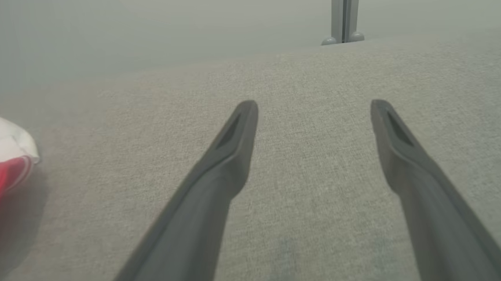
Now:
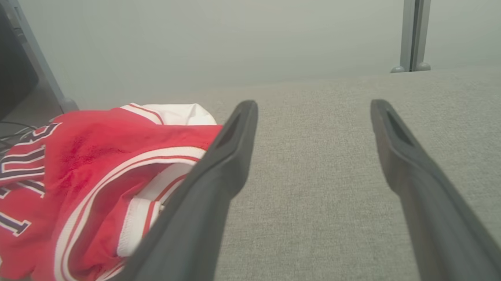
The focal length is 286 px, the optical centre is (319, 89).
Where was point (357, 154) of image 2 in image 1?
[261, 182]
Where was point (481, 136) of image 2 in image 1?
[440, 131]
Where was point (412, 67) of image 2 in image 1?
[344, 38]
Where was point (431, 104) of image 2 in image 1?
[370, 87]
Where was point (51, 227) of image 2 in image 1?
out of view
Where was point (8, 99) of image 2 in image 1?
out of view
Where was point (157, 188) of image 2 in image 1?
out of view
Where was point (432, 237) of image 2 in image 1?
on the gripper
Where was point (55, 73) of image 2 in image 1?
out of view
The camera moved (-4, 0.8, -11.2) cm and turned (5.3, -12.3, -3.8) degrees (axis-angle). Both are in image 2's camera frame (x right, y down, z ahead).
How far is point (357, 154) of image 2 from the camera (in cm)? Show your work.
Match in image 1: (261, 182)
Lens distortion: small
Corrected for the turn = (261, 182) rotated by (-5.3, 12.3, 3.8) degrees = (315, 208)
Disparity in y = 208 - 154 = 54 px
Pixels from centre = 208 - 89 = 119 px
Depth = (focal length × move down - pixels from centre × move ahead) / disparity = (286 × 0.8 - 119 × (-11.2)) / 54 = (228.8 - (-1332.8)) / 54 = 1561.6 / 54 = 28.9 cm
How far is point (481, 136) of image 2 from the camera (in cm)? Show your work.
Match in image 1: (440, 131)
Lens distortion: small
Corrected for the turn = (440, 131) rotated by (-5.3, 12.3, 3.8) degrees = (520, 177)
Disparity in y = 177 - 136 = 41 px
Pixels from centre = 177 - 89 = 88 px
Depth = (focal length × move down - pixels from centre × move ahead) / disparity = (286 × 0.8 - 88 × (-11.2)) / 41 = (228.8 - (-985.6)) / 41 = 1214.4 / 41 = 29.6 cm
